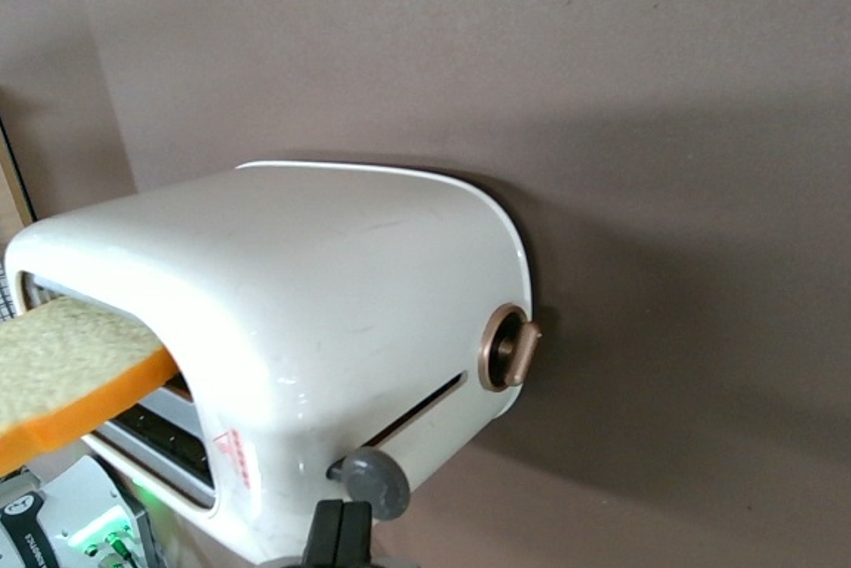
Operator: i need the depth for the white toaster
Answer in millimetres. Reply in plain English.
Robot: 181 mm from the camera.
